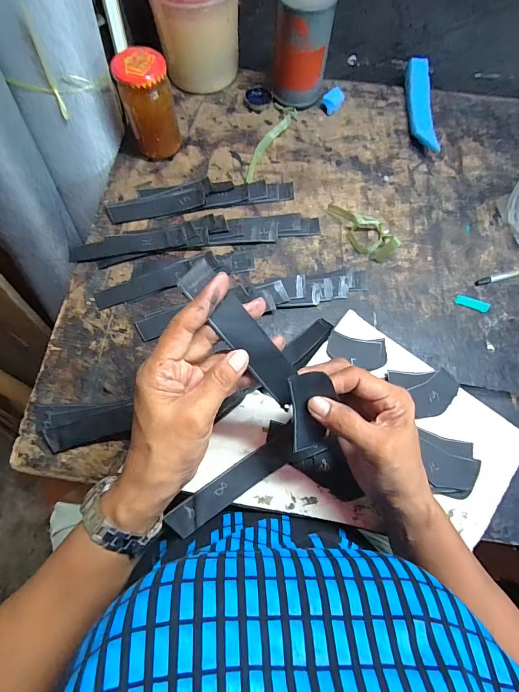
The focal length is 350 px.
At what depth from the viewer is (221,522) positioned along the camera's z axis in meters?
0.320

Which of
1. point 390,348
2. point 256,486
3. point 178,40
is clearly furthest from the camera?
point 178,40

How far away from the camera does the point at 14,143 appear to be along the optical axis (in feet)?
1.394

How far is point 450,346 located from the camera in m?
0.409

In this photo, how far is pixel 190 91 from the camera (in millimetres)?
536

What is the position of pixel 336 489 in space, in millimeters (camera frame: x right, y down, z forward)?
(72, 135, 332)

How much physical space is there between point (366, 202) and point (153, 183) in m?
0.288

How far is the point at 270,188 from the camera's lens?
47.3 centimetres

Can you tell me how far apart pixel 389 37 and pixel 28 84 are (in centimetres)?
50.0

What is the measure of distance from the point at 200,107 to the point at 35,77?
0.707ft

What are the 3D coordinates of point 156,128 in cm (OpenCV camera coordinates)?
(-13.1, -27.4, 44.8)

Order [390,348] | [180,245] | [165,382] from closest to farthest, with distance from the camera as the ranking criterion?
[165,382] < [390,348] < [180,245]

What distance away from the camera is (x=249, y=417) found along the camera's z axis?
0.354m

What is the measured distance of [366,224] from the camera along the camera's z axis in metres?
0.448

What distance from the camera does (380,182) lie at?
488 mm

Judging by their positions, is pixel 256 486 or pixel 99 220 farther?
pixel 99 220

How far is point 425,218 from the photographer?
1.538 ft

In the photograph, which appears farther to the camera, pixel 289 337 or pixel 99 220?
pixel 99 220

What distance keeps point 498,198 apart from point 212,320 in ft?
1.484

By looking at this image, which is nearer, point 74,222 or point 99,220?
point 99,220

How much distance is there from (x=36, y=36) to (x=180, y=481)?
47.0cm

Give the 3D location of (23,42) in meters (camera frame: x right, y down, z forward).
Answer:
(-0.248, -0.319, 0.374)

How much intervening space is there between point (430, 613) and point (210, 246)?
1.310ft
